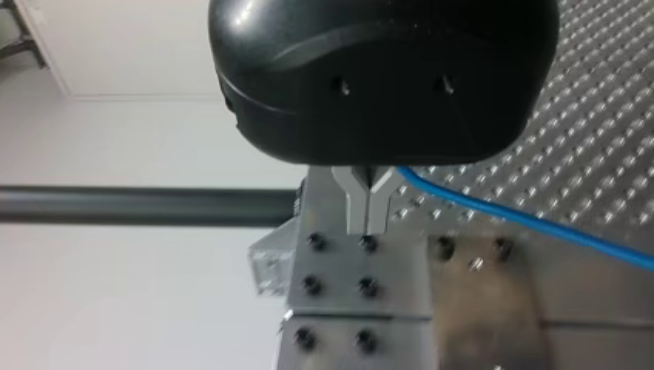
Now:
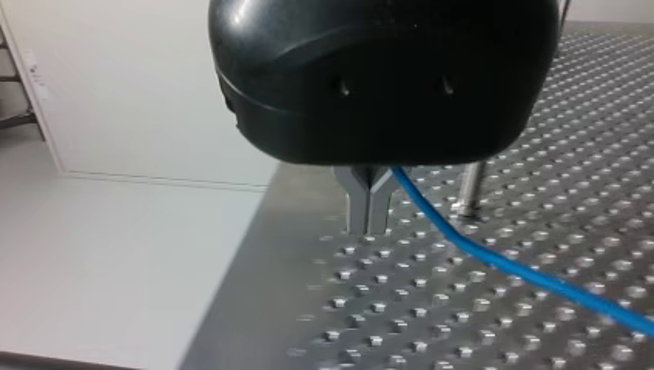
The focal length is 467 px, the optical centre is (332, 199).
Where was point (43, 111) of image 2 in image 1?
[41, 35]
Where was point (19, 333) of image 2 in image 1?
[69, 242]
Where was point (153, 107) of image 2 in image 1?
[151, 22]
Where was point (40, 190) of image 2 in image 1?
[52, 115]
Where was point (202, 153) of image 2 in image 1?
[204, 66]
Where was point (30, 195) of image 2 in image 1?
[43, 121]
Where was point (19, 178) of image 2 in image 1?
[27, 106]
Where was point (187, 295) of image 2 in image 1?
hidden
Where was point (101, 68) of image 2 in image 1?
out of view
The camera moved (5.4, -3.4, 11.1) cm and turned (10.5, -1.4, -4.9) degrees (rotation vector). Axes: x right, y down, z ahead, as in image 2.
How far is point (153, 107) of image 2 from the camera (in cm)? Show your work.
Same point in image 1: (151, 22)
Lens distortion: small
Corrected for the turn = (151, 22) rotated by (-10.5, 1.4, 4.9) degrees = (184, 102)
Shift in x = 184 - 153 = 31 px
Pixels from centre = 184 - 332 = -148 px
Depth = (focal length * move right - pixels from centre * move ahead) / shift = (467 * 5.4 - (-148) * 11.1) / 31 = (2521.8 - (-1642.8)) / 31 = 4164.6 / 31 = 134.3 cm
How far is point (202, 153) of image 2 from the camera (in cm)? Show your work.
Same point in image 1: (204, 66)
Lens distortion: small
Corrected for the turn = (204, 66) rotated by (-10.5, 1.4, 4.9) degrees = (228, 146)
Shift in x = 228 - 202 = 26 px
Pixels from centre = 228 - 332 = -104 px
Depth = (focal length * move right - pixels from centre * move ahead) / shift = (467 * 5.4 - (-104) * 11.1) / 26 = (2521.8 - (-1154.4)) / 26 = 3676.2 / 26 = 141.4 cm
